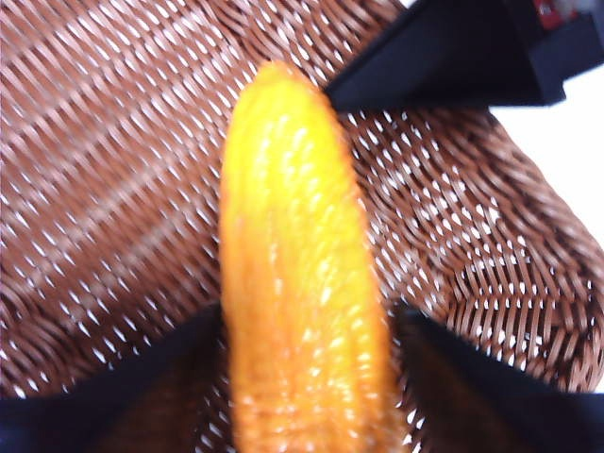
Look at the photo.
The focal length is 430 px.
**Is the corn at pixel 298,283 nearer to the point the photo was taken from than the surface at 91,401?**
No

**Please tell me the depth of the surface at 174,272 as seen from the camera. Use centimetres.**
17.6 cm

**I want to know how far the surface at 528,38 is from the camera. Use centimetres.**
12.1 cm

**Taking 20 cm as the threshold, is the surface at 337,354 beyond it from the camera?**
No

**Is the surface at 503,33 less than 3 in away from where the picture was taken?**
No

